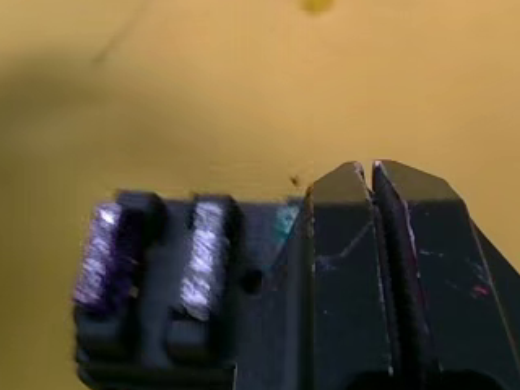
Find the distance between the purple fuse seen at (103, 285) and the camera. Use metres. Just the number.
0.114
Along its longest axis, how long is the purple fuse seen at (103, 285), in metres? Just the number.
0.020
